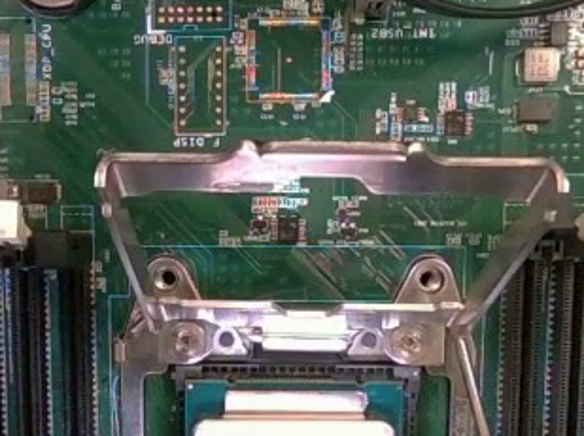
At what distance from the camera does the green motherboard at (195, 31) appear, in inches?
6.2 inches

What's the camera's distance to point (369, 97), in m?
0.160 metres

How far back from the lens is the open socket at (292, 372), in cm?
15.5 centimetres

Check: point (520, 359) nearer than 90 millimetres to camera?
no

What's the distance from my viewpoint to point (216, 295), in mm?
159 millimetres

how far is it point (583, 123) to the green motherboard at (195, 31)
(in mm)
83 millimetres

